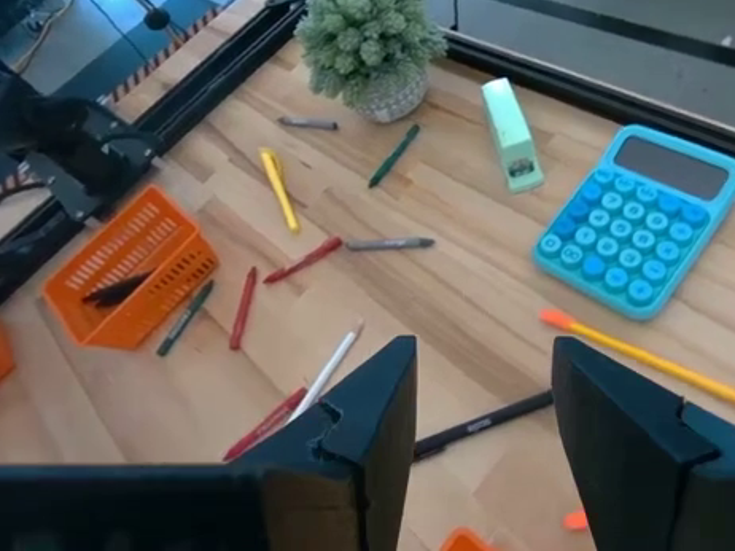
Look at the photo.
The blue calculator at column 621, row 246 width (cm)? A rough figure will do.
roughly 11 cm
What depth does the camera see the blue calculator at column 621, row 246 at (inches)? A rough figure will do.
roughly 16 in
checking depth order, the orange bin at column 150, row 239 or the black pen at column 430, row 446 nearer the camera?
the black pen
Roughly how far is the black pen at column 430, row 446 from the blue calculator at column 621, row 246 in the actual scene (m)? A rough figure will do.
roughly 0.21 m
